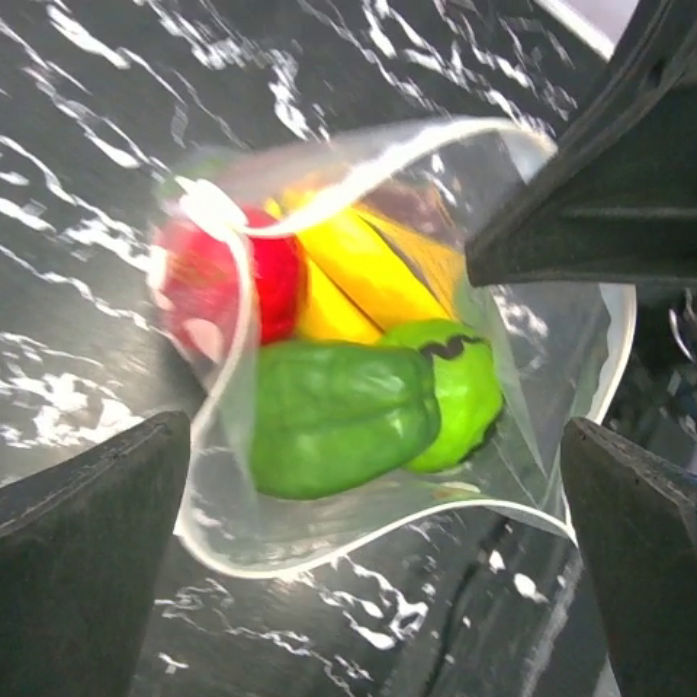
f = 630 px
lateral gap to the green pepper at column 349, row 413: left: 1.1 centimetres
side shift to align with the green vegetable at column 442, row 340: right: 3.2 centimetres
